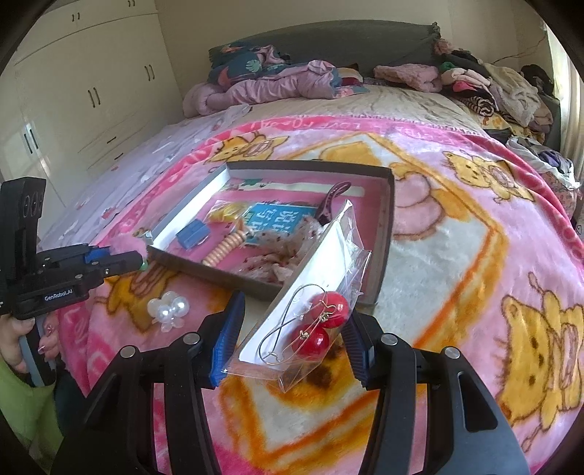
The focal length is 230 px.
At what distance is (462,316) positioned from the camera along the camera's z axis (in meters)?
0.157

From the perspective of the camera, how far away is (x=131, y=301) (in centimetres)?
24.2

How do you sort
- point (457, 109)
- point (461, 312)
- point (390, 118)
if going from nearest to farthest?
point (461, 312), point (390, 118), point (457, 109)

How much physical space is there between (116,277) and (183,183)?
0.272 meters

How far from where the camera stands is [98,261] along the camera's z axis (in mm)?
140

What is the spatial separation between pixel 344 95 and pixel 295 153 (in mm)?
834

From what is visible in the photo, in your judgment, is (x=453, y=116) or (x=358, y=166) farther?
(x=453, y=116)

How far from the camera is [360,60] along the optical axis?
1307 mm

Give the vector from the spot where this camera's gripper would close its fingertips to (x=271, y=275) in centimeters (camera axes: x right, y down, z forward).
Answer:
(-1.9, -0.3, 8.4)

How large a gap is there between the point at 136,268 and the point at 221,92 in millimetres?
1515

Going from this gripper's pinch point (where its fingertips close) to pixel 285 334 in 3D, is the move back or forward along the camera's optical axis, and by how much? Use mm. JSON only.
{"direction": "back", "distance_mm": 35}

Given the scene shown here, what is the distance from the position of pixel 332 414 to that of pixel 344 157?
0.414 metres

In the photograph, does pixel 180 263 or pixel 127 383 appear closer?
pixel 127 383

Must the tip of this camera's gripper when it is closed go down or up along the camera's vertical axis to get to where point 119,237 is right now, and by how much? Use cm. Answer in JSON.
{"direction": "up", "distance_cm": 3.9}

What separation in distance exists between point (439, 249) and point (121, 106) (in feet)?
8.918

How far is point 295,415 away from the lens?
141 mm

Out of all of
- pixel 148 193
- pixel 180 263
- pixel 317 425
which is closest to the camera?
pixel 317 425

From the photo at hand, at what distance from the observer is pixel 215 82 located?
1190 mm

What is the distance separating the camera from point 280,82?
106.7 centimetres

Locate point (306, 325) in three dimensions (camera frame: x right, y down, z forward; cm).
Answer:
(0.7, 3.8, 9.6)

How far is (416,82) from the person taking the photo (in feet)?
3.249

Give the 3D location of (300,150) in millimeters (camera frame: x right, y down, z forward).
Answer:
(25, -199, 466)

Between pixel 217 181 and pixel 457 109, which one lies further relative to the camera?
pixel 457 109

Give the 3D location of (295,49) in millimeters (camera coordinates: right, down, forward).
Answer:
(49, -1648, 1417)

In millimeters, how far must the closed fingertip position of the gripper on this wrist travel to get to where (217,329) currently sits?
57

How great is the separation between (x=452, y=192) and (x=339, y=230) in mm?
302

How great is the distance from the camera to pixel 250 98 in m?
1.154
